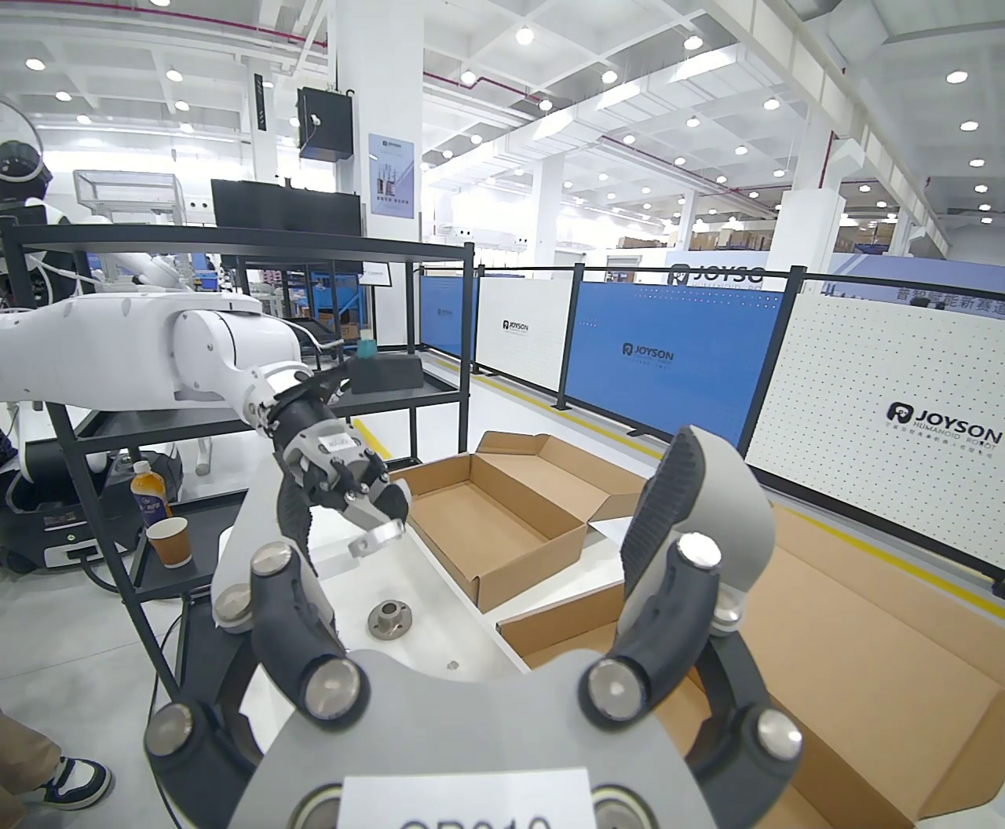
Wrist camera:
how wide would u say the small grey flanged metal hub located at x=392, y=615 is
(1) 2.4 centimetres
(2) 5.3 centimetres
(2)
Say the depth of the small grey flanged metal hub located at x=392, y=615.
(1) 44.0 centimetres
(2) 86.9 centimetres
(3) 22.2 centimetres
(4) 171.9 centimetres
(1)
